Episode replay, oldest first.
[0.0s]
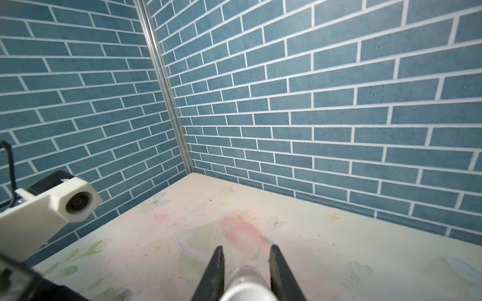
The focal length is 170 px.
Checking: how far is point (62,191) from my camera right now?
16.1 cm

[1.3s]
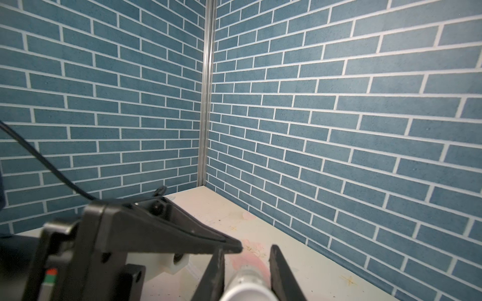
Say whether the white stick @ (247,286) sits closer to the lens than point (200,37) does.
yes

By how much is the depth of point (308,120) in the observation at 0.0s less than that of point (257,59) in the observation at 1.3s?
16.2 cm

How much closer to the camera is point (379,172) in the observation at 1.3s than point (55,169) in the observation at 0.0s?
11.7 cm

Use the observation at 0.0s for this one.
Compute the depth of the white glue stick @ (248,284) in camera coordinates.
6.9 cm

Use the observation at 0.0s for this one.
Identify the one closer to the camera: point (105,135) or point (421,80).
point (421,80)

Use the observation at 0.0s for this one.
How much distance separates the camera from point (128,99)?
66.1 cm

